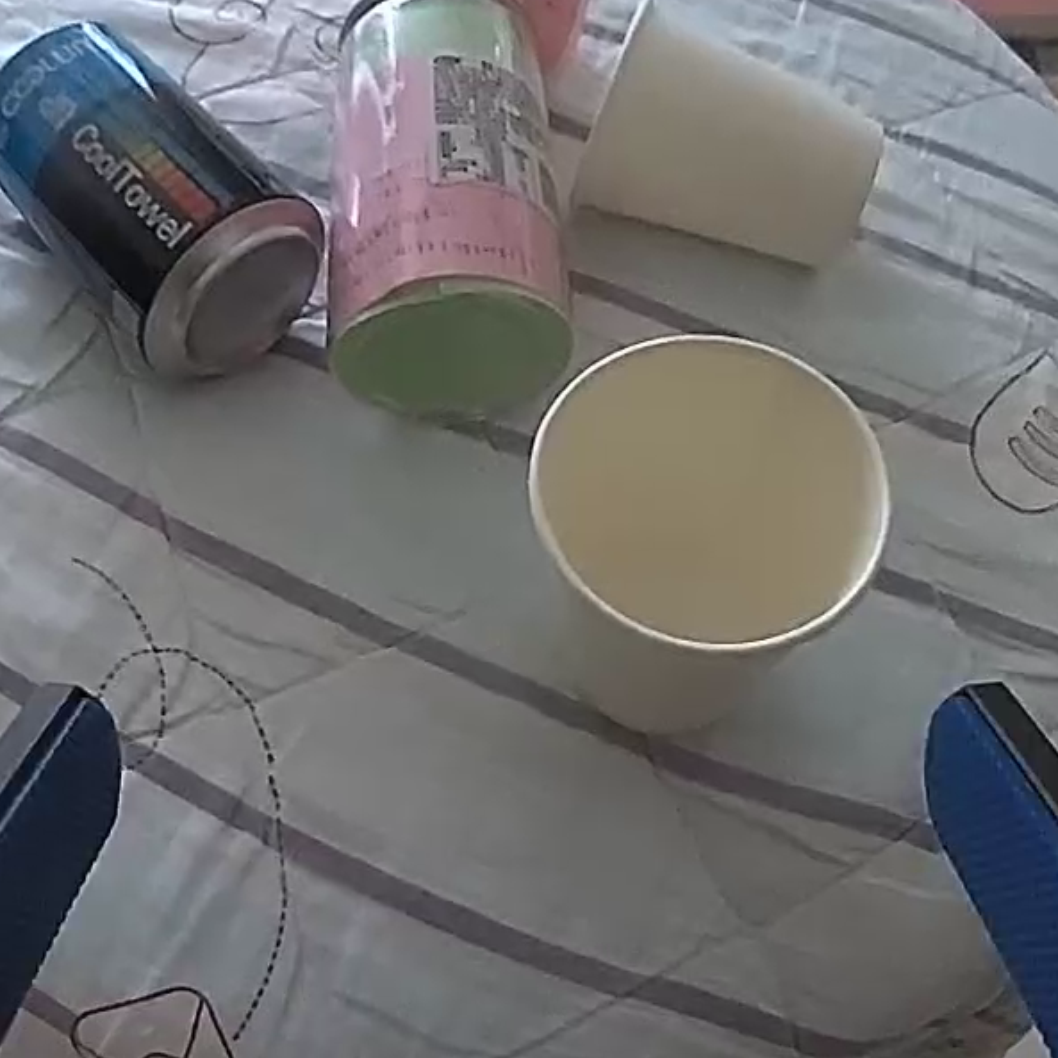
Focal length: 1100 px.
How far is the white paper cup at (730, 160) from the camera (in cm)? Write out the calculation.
Real span ≈ 5.9 cm
Endpoints: (702, 236), (768, 63)
Span in pixels = √((768 - 702)² + (236 - 63)²) = 185 px
Depth = focal length · real span / span in pixels = 1100 · 5.9 / 185 = 35.1 cm
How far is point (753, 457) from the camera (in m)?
0.255
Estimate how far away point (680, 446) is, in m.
0.257
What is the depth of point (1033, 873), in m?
0.083
